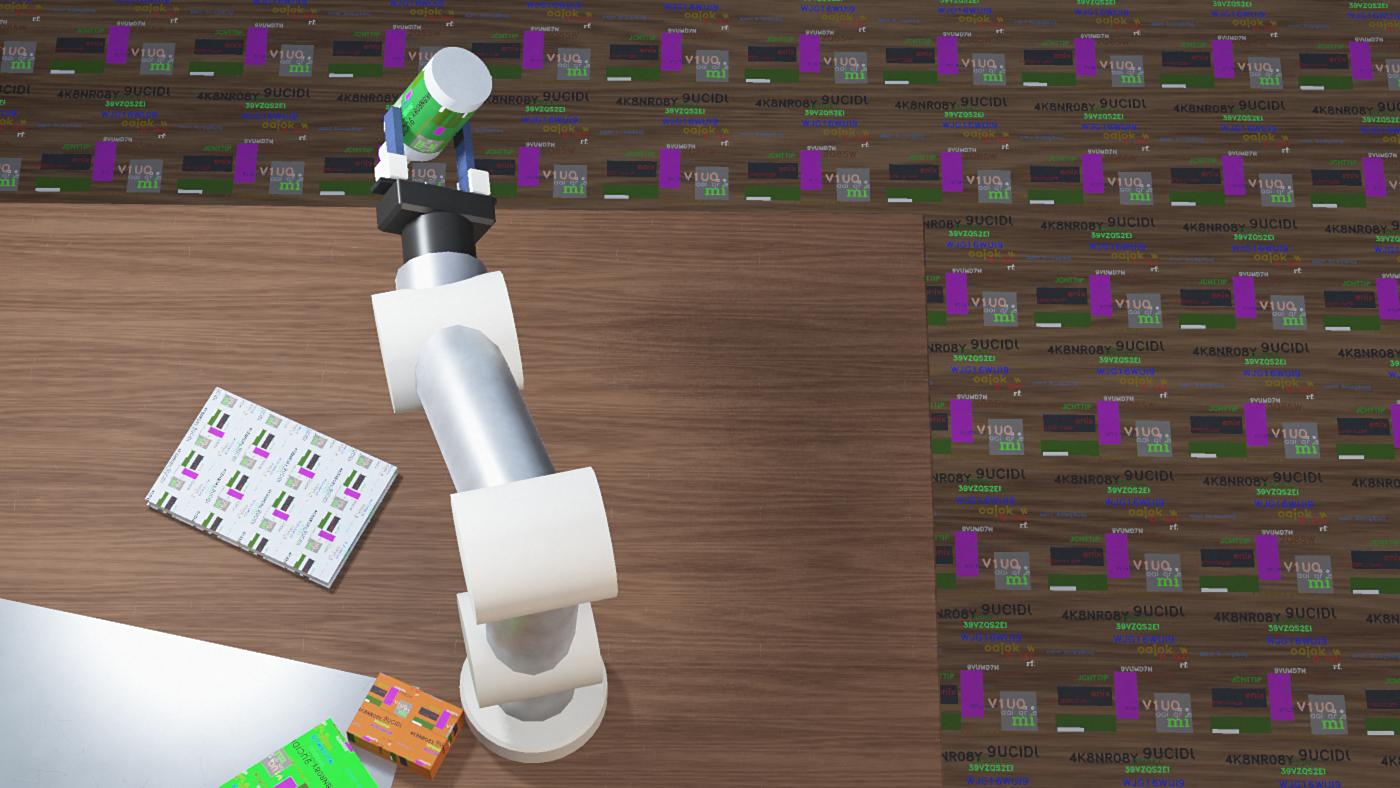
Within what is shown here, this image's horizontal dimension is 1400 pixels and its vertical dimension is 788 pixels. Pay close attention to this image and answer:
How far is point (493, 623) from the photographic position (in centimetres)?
272.4

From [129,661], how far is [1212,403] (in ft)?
5.823

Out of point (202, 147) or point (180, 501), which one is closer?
point (180, 501)

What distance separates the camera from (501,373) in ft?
8.839

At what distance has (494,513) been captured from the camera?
8.213ft

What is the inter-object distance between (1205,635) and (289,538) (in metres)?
1.482

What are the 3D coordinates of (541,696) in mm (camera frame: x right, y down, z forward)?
(-150, 285, 2924)

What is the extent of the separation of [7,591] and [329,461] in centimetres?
34.2

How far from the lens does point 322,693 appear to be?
3.026 m

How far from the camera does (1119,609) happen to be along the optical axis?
4.110 metres

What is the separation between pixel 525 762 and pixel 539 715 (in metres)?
0.056

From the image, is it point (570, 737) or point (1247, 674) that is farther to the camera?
point (1247, 674)

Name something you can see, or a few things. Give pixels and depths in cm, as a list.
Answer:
- book [272,487]: 311.7 cm

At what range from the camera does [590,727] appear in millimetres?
2982

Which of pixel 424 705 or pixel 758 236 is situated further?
pixel 758 236

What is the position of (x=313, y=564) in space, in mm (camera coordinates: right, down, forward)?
(-384, 169, 3077)

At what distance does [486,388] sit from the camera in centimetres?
266.1

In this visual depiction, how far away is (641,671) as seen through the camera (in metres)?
3.042
